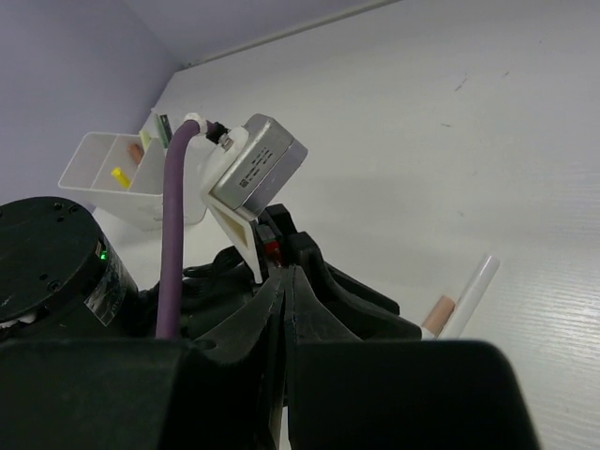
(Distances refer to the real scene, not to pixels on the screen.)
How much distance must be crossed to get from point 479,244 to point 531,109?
14.2 centimetres

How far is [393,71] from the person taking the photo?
0.456 metres

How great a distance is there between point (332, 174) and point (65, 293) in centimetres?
33.4

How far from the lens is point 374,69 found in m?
0.477

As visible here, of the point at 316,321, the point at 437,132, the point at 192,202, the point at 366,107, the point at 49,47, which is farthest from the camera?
the point at 49,47

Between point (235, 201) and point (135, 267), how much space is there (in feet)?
1.451

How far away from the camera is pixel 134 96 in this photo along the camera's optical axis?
2.582 feet

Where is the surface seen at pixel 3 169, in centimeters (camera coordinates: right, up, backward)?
(-49.8, 9.7, -61.0)

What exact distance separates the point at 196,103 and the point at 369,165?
0.443 metres

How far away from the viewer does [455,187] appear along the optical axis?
33.7 cm

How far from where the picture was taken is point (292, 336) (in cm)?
8.1

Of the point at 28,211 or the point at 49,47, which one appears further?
the point at 49,47

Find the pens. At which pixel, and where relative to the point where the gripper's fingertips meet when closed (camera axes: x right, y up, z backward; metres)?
[464, 300], offset (0.129, -0.036, -0.131)

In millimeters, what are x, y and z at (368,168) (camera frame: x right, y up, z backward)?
(73, 64, -401)

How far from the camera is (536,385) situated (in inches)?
9.31

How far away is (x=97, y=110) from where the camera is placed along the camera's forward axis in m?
0.726

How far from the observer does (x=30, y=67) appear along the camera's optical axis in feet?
2.080

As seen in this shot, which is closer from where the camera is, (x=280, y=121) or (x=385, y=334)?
(x=385, y=334)
